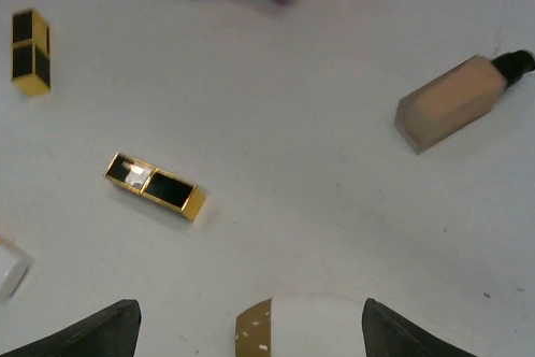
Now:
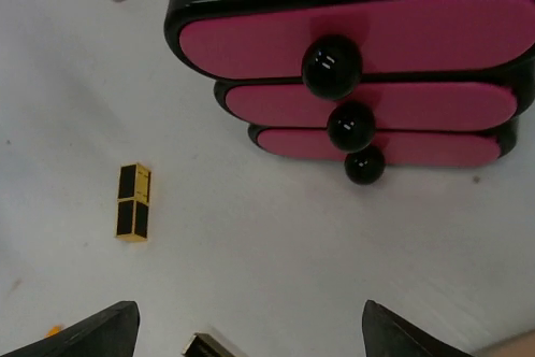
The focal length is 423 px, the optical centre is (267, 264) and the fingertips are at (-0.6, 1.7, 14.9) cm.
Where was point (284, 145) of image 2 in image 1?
out of view
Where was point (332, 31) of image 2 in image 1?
out of view
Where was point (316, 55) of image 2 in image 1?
out of view
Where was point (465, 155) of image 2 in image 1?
out of view
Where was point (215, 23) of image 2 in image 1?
out of view
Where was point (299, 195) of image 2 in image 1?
[215, 23]
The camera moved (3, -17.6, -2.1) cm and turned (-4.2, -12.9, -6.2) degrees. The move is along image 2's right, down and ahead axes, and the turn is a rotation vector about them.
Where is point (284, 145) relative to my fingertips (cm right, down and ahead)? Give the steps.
Same point in image 1: out of view, so can't triangulate
Estimated depth ≈ 34.5 cm
Right of the camera = (x − centre x) × depth ÷ focal length = (284 − 267) × 34.5 ÷ 423 = 1.4 cm
Down from the camera = (y − centre y) × depth ÷ focal length = (145 − 264) × 34.5 ÷ 423 = -9.7 cm
Offset = (right, down, depth) − fingertips = (1.4, -9.7, 34.5) − (-0.6, 1.7, 14.9) = (2.0, -11.4, 19.6) cm
Would closing now pinch that exact spot? no
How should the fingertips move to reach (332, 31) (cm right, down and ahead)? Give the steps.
Same point in image 1: out of view, so can't triangulate
Estimated depth ≈ 20.3 cm
Right of the camera = (x − centre x) × depth ÷ focal length = (332 − 267) × 20.3 ÷ 423 = 3.1 cm
Down from the camera = (y − centre y) × depth ÷ focal length = (31 − 264) × 20.3 ÷ 423 = -11.2 cm
Offset = (right, down, depth) − fingertips = (3.1, -11.2, 20.3) − (-0.6, 1.7, 14.9) = (3.7, -12.9, 5.4) cm
Would closing now pinch that exact spot? no
